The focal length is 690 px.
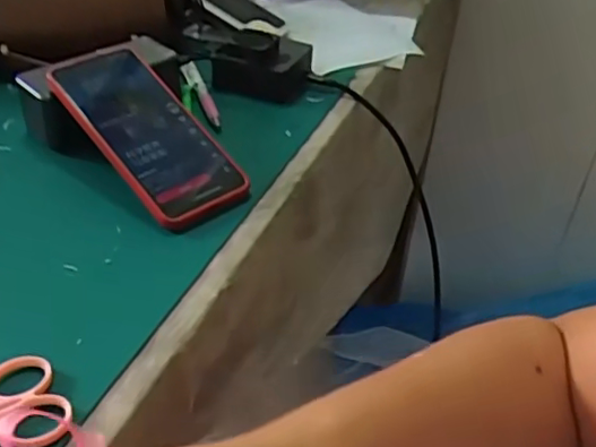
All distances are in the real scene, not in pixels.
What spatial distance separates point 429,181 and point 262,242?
863 millimetres

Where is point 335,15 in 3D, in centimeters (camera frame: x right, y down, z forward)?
(4.3, -23.9, 79.7)

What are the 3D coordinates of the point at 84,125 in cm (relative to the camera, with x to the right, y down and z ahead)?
(-15.7, -7.2, 50.4)

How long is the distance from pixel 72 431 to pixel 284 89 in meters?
0.379

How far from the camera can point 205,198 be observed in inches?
19.50

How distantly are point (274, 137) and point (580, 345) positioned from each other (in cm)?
31.1

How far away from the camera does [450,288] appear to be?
61.16 inches

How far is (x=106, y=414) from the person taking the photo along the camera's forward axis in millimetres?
354

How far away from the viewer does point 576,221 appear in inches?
50.53

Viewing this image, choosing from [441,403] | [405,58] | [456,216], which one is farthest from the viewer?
[456,216]

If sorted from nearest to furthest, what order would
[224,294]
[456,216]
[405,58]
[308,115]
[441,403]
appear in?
[441,403], [224,294], [308,115], [405,58], [456,216]

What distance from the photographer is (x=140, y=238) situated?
1.530ft

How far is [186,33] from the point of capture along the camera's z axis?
2.375ft

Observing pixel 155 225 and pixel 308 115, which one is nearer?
pixel 155 225

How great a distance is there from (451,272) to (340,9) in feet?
2.765

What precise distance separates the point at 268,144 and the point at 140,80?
0.376 ft

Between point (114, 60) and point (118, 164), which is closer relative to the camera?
point (118, 164)

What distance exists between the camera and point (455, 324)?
1121mm

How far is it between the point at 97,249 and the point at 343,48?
49.4 centimetres

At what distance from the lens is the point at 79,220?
1.575ft

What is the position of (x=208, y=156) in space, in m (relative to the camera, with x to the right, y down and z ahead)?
(-0.067, -0.050, 0.514)

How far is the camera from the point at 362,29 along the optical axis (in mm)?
827

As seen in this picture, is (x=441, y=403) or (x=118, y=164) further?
(x=118, y=164)
